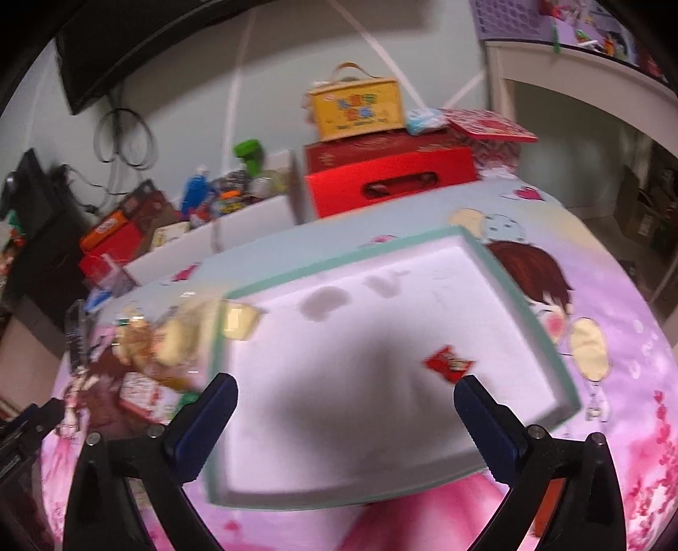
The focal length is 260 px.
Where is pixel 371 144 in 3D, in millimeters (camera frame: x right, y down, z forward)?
(59, -327, 481)

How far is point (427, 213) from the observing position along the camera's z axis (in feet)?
1.129

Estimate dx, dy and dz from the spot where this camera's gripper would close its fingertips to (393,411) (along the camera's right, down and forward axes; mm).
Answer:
(38, 52, 60)

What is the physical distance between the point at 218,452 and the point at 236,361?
101 millimetres

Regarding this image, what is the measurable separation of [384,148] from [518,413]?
49.6 cm

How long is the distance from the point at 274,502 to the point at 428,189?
1.696 feet

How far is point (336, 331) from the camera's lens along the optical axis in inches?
9.96

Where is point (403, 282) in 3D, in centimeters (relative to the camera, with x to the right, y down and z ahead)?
(6.4, -1.7, 27.3)

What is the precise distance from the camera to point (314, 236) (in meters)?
0.374

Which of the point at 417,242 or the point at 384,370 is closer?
the point at 384,370

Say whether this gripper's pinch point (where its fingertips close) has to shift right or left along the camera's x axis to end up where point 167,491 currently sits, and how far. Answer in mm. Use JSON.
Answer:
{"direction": "left", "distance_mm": 43}

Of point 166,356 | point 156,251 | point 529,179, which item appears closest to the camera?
point 166,356

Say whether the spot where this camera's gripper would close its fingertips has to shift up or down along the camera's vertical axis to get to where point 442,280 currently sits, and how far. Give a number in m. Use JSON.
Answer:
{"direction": "up", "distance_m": 0.056}

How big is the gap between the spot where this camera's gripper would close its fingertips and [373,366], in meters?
0.097

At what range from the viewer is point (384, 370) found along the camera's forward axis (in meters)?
0.215

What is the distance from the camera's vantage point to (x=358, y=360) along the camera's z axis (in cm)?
22.7

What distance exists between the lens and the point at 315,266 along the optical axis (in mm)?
287

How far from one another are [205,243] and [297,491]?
0.431 meters

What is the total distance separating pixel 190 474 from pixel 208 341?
252mm

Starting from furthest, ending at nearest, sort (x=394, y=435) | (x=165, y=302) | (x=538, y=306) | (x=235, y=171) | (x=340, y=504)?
1. (x=235, y=171)
2. (x=165, y=302)
3. (x=538, y=306)
4. (x=394, y=435)
5. (x=340, y=504)

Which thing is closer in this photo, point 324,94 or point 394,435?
point 394,435

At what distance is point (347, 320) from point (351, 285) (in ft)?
0.156

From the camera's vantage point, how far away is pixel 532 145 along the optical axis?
24.40 inches

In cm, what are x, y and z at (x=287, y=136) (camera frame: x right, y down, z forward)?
(-14.7, -43.1, 58.2)

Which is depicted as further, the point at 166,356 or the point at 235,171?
the point at 235,171

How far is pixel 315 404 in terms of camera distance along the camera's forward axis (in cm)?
20.9

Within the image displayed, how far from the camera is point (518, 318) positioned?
0.654ft
